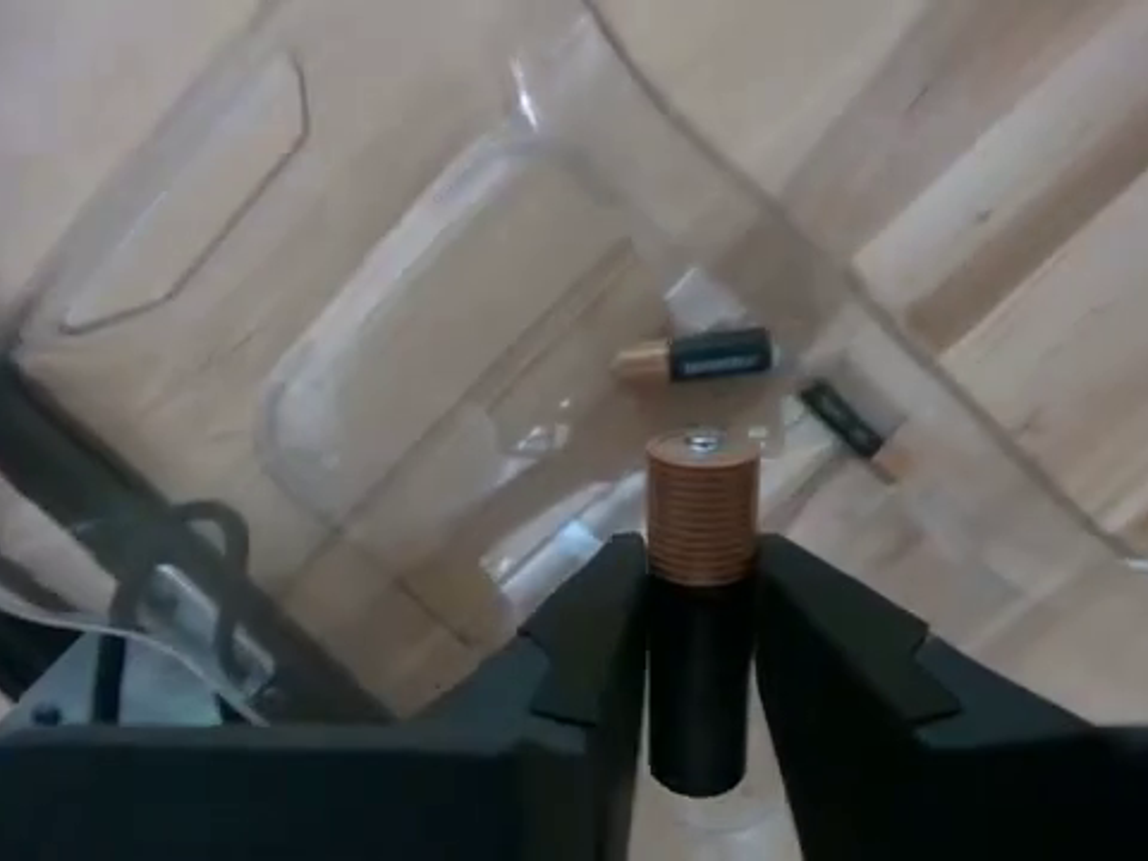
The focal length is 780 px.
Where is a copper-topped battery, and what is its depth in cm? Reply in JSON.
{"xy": [701, 539], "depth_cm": 9.0}
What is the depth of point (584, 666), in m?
0.066
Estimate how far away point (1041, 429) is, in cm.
26.3
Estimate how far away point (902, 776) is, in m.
0.059
